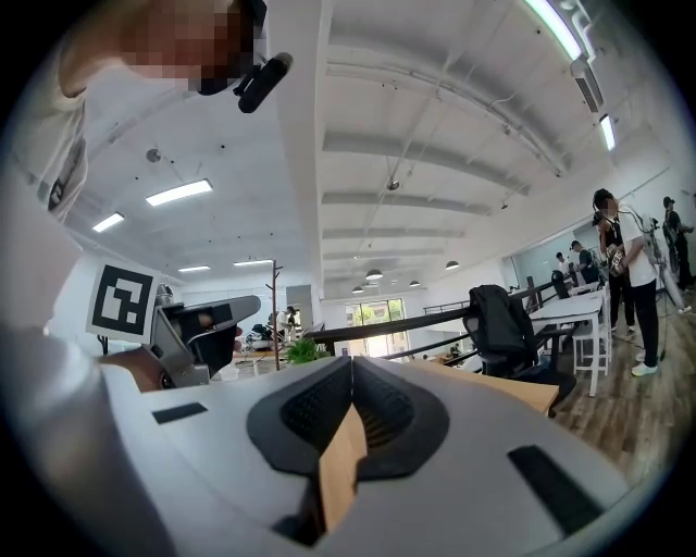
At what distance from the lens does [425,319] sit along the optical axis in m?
1.129

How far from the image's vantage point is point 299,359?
655mm

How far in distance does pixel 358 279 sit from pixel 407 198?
158.43 inches

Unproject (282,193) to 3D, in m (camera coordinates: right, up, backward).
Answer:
(-1.497, 1.775, -3.073)

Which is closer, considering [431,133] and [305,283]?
[431,133]

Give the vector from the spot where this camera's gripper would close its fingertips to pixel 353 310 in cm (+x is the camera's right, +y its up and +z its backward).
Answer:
(2.1, -127.8, -645.7)

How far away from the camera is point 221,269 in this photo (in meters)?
4.887

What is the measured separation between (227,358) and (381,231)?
17.332ft

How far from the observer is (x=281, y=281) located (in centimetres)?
530.0

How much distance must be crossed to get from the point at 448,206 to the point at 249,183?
15.888ft

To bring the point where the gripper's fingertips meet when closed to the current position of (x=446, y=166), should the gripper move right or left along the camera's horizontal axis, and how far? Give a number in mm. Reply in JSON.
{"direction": "right", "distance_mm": 1722}

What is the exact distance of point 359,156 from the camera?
2489mm

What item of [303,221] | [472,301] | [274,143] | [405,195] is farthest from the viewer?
[405,195]

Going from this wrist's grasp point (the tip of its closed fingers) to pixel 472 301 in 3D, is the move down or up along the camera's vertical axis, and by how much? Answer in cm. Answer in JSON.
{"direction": "down", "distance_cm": 14.3}

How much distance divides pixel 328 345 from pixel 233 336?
34.22 inches

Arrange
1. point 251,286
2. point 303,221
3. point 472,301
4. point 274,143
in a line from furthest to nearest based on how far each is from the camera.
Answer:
1. point 251,286
2. point 274,143
3. point 303,221
4. point 472,301

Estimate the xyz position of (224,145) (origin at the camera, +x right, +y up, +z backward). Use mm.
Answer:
(-1990, 2045, -1728)

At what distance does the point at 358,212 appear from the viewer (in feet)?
13.627

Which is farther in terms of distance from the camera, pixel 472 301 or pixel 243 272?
pixel 243 272

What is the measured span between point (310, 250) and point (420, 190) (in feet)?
9.737

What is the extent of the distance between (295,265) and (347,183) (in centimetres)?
334.1

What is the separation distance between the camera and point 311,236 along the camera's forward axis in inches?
81.06

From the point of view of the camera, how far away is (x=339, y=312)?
6.732m

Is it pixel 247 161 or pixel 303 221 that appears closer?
pixel 303 221

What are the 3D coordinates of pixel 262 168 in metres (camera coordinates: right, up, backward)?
(-1.608, 1.939, -2.376)

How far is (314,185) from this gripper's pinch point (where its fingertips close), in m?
1.412

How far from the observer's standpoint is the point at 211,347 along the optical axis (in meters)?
0.155
